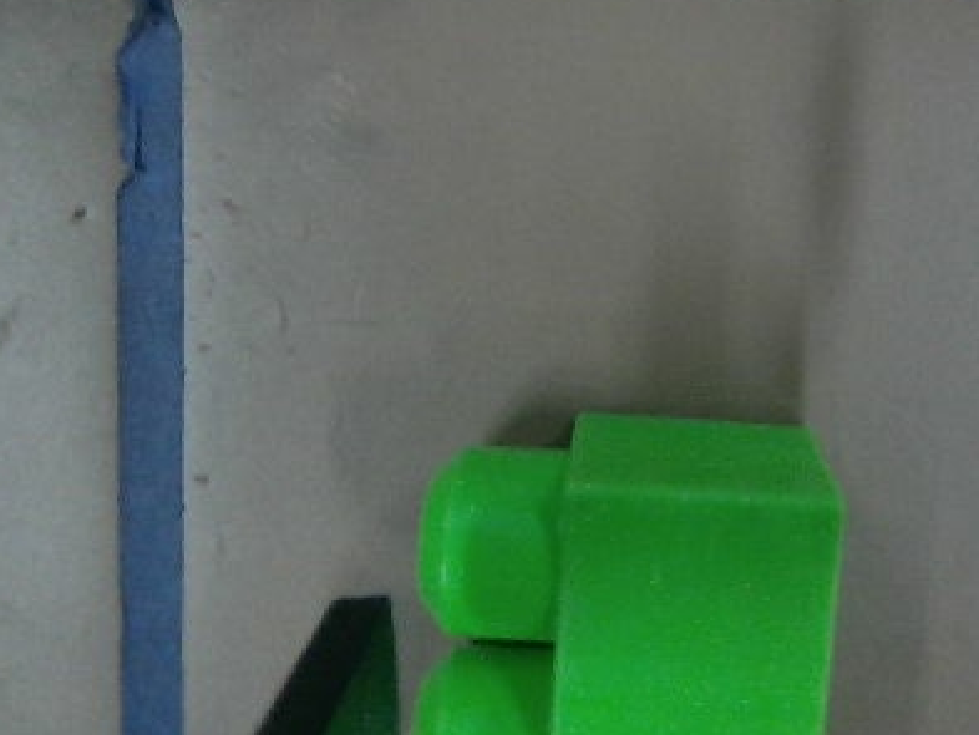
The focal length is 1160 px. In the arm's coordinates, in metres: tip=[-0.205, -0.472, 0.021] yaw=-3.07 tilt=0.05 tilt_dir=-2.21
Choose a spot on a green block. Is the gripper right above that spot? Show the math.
Green block: at (676, 601)
Where the gripper would land: (740, 619)
Offset right in the image: about -0.009 m
Offset up in the image: about 0.005 m
Image right, in the arm's axes = (cos(yaw), sin(yaw)) = (cos(-3.07), sin(-3.07)) = (-0.997, -0.072)
Image up, in the arm's axes = (-sin(yaw), cos(yaw)) = (0.072, -0.997)
Move = offset right * image right + offset up * image up = -0.009 * (-0.997, -0.072) + 0.005 * (0.072, -0.997) = (0.009, -0.004) m
Goal = tip + move = (-0.205, -0.472) + (0.009, -0.004) = (-0.196, -0.476) m
Distance to move = sqrt(0.009^2 + (-0.004)^2) = 0.010 m
Lined up (within 0.02 m)? 0.010 < 0.02, so yes
